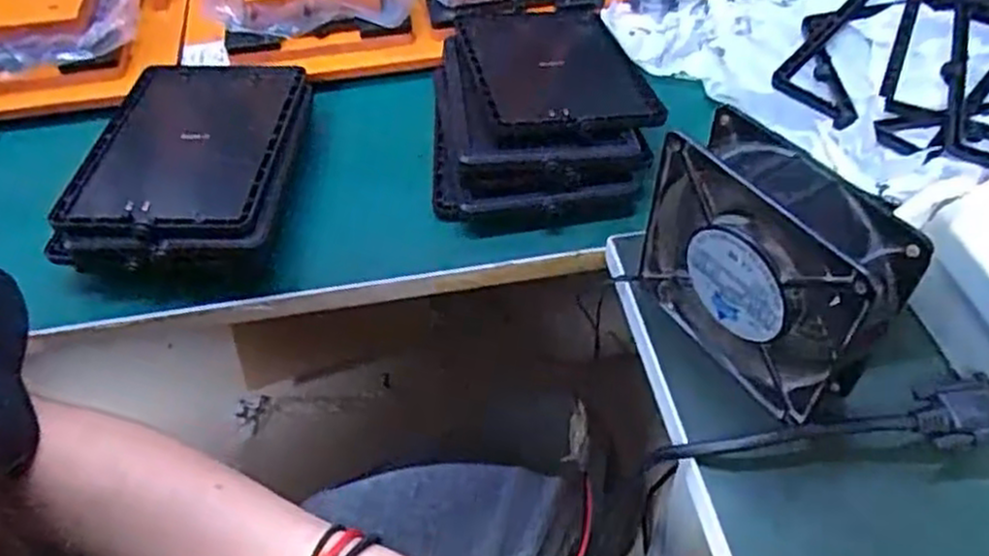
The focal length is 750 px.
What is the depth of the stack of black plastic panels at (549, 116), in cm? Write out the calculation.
Endpoints: (435, 112), (667, 113)
True size ≈ 16.9 cm
Size in the image = sqrt((667 - 435)^2 + (113 - 112)^2) = 232 px
Distance = focal length * true size / size in the image = 750 * 16.9 / 232 = 54.6 cm
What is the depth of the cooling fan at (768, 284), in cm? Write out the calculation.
Endpoints: (662, 142), (908, 301)
True size ≈ 14.3 cm
Size in the image = sqrt((908 - 662)^2 + (301 - 142)^2) = 293 px
Distance = focal length * true size / size in the image = 750 * 14.3 / 293 = 36.6 cm
